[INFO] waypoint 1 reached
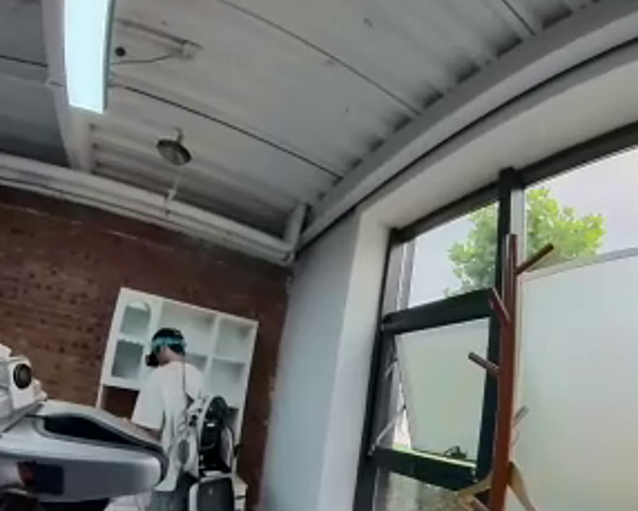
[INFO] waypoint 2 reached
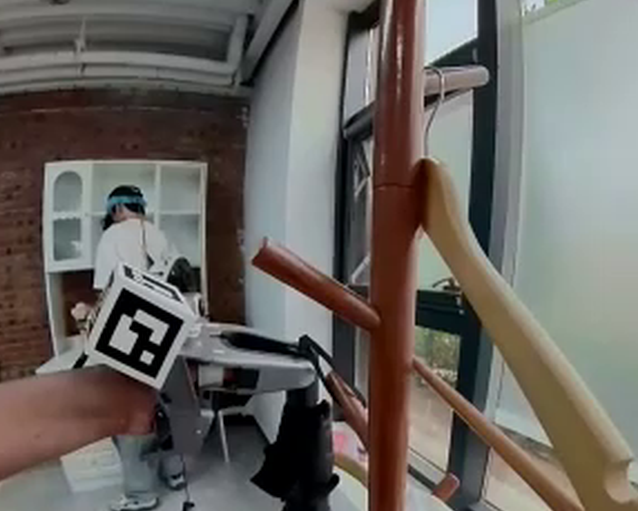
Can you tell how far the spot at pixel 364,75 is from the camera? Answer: 1.79 meters
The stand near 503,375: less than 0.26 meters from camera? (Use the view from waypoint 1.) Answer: no
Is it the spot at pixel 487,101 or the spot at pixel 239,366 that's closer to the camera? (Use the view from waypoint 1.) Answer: the spot at pixel 487,101
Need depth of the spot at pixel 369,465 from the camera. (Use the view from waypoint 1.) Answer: 1.73 meters
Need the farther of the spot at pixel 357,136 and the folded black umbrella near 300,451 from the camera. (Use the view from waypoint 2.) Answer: the spot at pixel 357,136
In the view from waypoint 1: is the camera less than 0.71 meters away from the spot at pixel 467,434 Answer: no
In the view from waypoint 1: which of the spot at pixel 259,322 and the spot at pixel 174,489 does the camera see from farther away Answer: the spot at pixel 259,322
